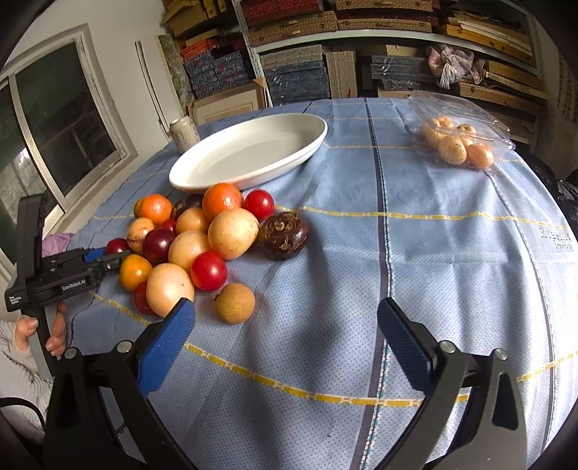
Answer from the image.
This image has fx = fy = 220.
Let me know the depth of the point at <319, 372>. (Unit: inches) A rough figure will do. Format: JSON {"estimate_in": 4}
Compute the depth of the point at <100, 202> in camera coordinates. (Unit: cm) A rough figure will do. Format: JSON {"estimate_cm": 95}
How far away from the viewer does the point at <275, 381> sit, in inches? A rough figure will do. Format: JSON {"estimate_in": 5}
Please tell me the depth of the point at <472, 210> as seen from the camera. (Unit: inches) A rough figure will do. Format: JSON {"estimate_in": 7}
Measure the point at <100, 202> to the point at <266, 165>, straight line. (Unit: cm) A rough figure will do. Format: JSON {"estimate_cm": 124}
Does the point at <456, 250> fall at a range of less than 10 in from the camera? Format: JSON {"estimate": true}
